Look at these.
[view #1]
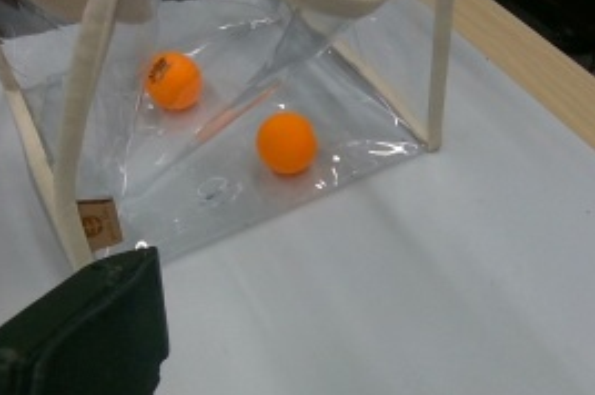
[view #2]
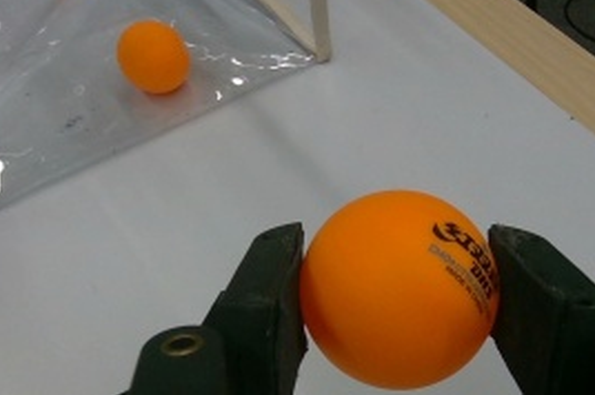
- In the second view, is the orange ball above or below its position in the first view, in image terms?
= above
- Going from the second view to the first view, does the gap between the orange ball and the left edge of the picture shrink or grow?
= grow
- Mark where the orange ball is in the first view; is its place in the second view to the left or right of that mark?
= left
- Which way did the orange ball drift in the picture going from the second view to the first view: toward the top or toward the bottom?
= toward the bottom
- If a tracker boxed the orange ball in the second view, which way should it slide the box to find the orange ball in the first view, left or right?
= right
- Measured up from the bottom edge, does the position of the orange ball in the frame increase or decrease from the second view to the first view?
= decrease
